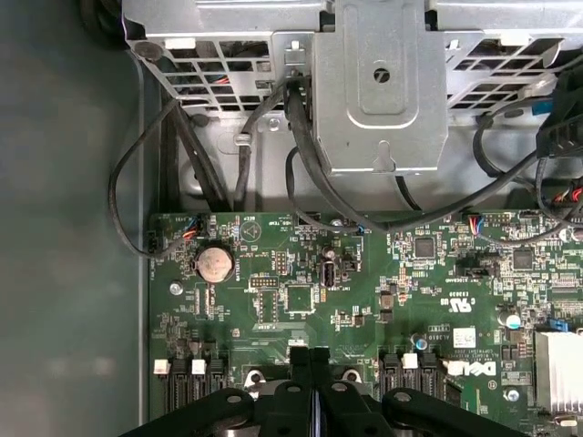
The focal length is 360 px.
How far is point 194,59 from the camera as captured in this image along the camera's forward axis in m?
0.157

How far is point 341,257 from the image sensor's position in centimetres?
21.1

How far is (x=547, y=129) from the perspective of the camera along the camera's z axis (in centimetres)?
16.3

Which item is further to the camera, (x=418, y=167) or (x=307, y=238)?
(x=307, y=238)

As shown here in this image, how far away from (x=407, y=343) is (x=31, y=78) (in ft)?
0.709

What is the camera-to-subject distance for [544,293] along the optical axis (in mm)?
210

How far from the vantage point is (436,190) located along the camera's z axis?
22.7cm

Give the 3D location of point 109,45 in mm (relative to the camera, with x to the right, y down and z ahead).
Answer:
(-83, -82, 165)

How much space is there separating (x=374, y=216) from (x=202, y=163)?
109 millimetres

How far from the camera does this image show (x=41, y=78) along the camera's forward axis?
127 millimetres

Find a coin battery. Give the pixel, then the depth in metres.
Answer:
(214, 262), 0.207 metres

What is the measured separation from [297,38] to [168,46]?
0.051 metres

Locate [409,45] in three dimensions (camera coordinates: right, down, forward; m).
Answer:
(0.045, -0.066, 0.133)

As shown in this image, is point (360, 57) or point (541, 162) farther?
point (541, 162)

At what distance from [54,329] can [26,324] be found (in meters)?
0.015

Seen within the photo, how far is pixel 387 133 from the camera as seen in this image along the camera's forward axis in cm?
13.2

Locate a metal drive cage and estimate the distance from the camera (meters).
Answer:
[380,86], 0.133 meters

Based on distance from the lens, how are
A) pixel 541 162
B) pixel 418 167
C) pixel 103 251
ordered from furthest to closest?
pixel 541 162 > pixel 103 251 > pixel 418 167

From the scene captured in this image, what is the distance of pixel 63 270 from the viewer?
5.43 inches
